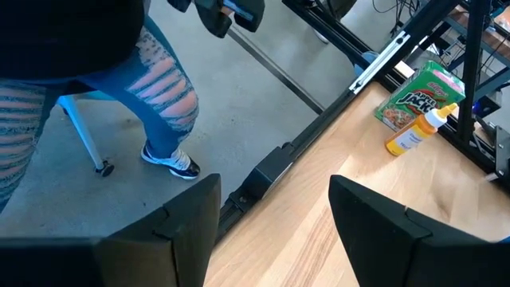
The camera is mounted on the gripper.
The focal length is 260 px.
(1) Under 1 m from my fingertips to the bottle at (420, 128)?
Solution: Yes.
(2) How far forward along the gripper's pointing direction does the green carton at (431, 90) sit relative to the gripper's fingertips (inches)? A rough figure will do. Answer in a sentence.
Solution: Measured along the approach axis, the fingertips are short of the green carton at (431, 90) by 13 in.
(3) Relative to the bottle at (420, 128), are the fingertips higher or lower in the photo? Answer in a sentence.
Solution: In the photo, the fingertips appear lower than the bottle at (420, 128).
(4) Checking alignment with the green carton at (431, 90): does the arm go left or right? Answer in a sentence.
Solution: Measured against the claw, the green carton at (431, 90) lies right.
